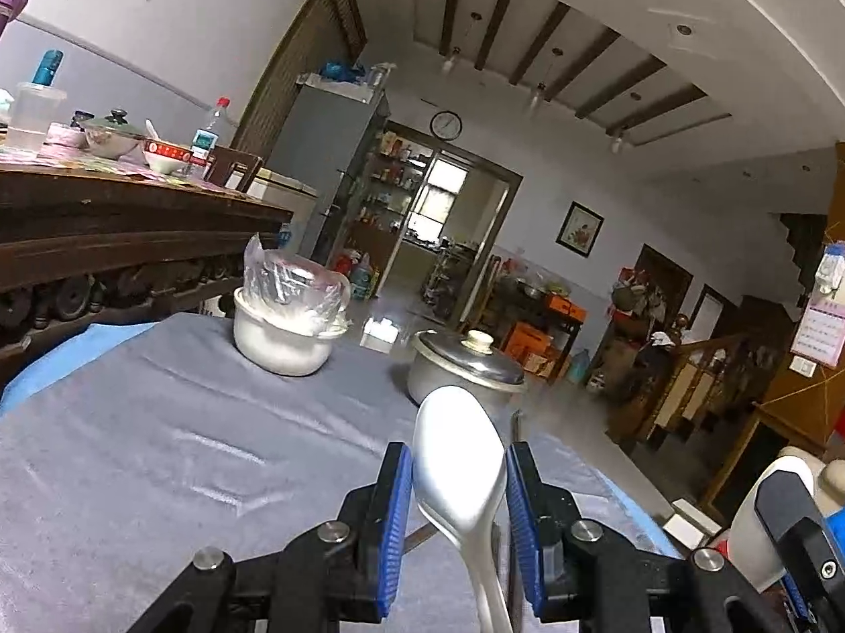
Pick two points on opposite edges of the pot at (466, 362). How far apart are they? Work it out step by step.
Actual size ≈ 18.8 cm
Opposite edges: (412, 363), (524, 375)
Size in the image = sqrt((524 - 412)^2 + (375 - 363)^2) = 113 px
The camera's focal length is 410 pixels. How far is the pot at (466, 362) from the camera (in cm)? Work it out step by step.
Depth = focal length * actual size / size in the image = 410 * 18.8 / 113 = 68.2 cm
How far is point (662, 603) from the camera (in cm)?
6.2
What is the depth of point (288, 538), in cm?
28.9
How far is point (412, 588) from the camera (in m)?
0.296
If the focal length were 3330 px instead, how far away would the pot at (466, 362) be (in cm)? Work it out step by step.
Depth = focal length * actual size / size in the image = 3330 * 18.8 / 113 = 554.0 cm
